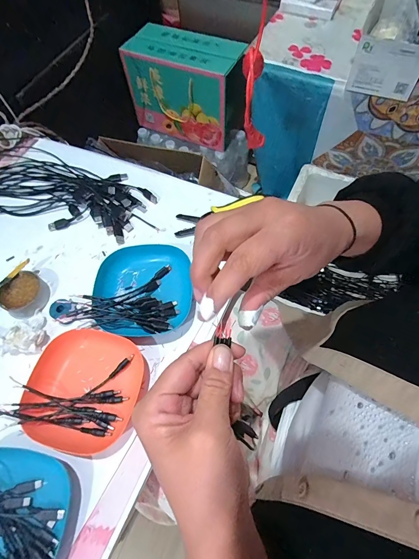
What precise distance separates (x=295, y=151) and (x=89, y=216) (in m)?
0.574

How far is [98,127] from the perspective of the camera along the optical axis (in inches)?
38.29

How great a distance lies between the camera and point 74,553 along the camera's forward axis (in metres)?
0.329

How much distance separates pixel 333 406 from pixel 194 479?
154 mm

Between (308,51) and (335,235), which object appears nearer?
(335,235)

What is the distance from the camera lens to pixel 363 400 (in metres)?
0.248

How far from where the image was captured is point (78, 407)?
38.3 centimetres

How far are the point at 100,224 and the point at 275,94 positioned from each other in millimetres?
502

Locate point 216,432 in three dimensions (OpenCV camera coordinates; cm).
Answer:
(0.4, 8.9, 17.8)

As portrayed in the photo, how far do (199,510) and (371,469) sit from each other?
12.4 centimetres

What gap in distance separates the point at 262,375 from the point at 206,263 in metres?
0.331

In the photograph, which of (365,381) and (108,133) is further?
(108,133)

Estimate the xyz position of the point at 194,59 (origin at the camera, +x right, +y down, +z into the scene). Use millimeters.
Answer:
(-40, -582, 813)

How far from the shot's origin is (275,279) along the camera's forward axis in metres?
0.225

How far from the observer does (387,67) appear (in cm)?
56.1

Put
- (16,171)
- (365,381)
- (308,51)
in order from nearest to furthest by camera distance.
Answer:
(365,381) < (16,171) < (308,51)

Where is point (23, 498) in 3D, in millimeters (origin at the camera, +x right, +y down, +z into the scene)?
(-209, 245, 344)

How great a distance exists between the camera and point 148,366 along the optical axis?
1.354 feet

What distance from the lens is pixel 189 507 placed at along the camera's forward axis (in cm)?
17.6

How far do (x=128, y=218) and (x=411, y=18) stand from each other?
2.091 ft

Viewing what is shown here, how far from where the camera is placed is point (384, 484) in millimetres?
201

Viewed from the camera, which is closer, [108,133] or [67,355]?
[67,355]

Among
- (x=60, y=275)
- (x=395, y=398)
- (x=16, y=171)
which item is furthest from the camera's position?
(x=16, y=171)
